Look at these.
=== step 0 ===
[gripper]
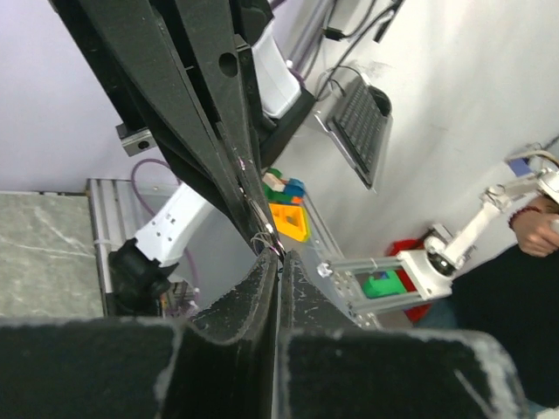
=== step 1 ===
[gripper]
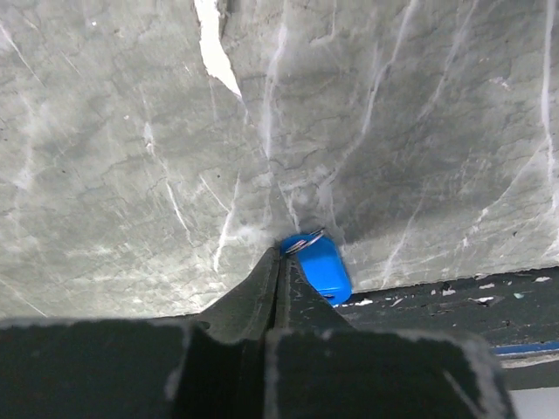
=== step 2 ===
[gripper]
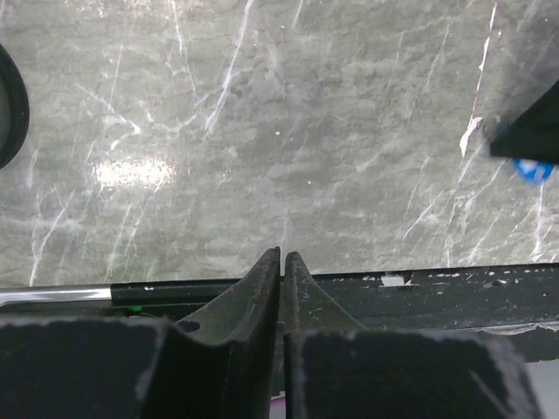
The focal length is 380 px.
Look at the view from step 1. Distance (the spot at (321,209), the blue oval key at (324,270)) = 29 mm
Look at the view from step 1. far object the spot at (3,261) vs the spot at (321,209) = The spot at (3,261)
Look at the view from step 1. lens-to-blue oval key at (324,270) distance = 151 mm
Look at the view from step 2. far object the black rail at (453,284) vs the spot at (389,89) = The black rail at (453,284)
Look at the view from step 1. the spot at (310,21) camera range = 92 mm
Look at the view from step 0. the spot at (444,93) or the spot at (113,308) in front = The spot at (113,308)
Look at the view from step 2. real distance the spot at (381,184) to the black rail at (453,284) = 129 mm
